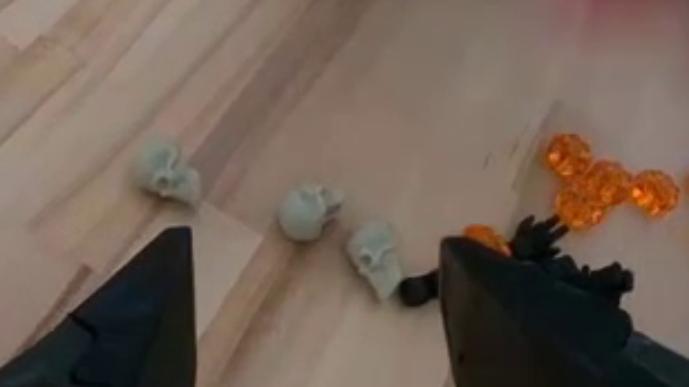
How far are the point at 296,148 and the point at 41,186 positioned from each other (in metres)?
0.113

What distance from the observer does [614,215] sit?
0.369m

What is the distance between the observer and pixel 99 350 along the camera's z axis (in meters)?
0.067

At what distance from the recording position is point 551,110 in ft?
1.289

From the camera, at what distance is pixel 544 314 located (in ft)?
0.274

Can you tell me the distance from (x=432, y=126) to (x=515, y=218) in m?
0.059

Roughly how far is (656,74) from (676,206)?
90 mm

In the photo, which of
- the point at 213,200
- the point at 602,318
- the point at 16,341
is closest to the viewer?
the point at 602,318

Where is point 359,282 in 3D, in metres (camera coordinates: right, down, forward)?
(0.005, 0.037, 0.310)

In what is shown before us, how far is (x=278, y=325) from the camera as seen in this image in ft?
0.954

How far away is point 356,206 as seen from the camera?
32.8 centimetres

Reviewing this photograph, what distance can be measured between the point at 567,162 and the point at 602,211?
30 millimetres

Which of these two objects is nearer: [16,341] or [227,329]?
[16,341]

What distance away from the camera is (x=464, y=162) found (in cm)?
35.9

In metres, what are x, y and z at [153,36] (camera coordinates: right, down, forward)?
(-0.093, -0.076, 0.341)

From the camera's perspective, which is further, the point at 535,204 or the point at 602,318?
the point at 535,204

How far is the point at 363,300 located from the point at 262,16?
0.157 meters

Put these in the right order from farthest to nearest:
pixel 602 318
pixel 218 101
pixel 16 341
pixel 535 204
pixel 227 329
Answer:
1. pixel 535 204
2. pixel 218 101
3. pixel 227 329
4. pixel 16 341
5. pixel 602 318

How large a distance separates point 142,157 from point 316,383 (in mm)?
115

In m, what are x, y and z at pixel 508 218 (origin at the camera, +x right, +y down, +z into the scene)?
(0.077, 0.011, 0.349)

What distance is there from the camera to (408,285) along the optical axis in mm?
306

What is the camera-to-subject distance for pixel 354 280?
310 millimetres

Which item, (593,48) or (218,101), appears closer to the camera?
(218,101)
